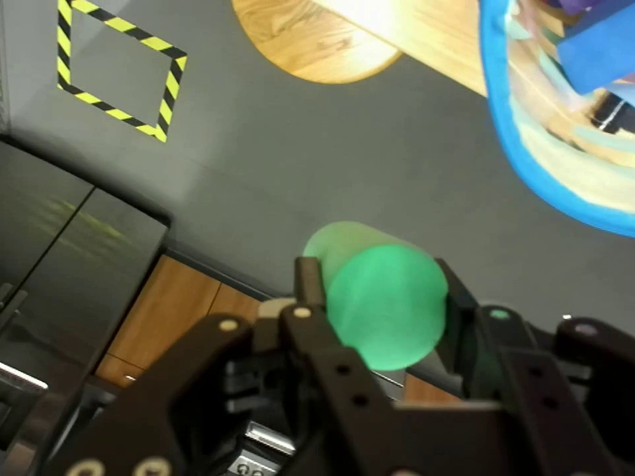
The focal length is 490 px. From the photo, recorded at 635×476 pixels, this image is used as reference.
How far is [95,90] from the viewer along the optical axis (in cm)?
184.2

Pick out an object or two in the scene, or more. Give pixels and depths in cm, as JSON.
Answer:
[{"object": "blue block", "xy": [630, 43], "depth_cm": 30.5}, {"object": "green cylindrical block", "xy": [388, 308], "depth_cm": 14.9}]

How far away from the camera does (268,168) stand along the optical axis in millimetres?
1910

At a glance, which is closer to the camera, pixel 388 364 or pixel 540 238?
pixel 388 364

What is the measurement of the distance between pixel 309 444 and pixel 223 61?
168.1 cm

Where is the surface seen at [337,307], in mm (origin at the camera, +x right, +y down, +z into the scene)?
(6, 21, 146)

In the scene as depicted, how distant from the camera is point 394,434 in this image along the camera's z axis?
0.077 m

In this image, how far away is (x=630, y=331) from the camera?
2.071 m

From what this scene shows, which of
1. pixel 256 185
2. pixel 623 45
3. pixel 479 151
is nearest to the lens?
pixel 623 45

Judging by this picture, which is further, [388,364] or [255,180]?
[255,180]

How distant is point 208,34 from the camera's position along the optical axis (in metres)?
1.551

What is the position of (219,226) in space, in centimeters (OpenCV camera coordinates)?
(-46.0, -5.4, 224.0)

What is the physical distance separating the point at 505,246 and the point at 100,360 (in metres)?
1.719

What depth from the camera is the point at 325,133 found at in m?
1.724

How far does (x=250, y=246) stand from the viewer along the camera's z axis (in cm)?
229.6

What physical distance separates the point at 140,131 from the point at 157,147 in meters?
0.089

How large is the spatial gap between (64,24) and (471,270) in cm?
179.9

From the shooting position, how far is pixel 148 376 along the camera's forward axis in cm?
9.6
